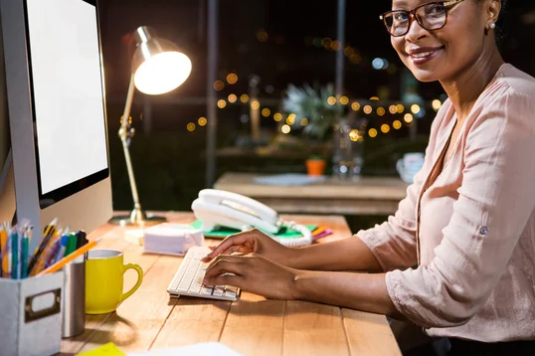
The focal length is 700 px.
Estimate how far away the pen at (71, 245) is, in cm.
95.8
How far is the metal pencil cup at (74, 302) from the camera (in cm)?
100.6
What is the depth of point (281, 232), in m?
1.891
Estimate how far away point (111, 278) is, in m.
1.114
